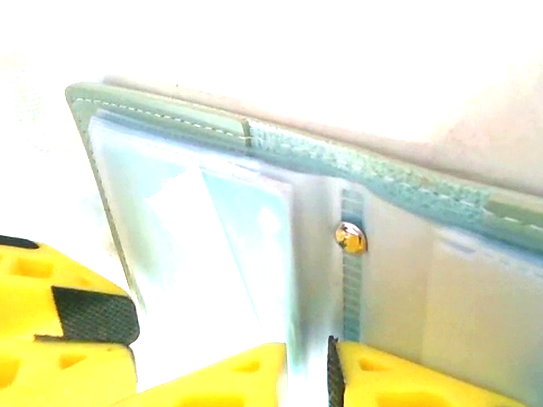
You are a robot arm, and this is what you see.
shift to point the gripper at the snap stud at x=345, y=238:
right: 0.6 cm, up: 3.3 cm
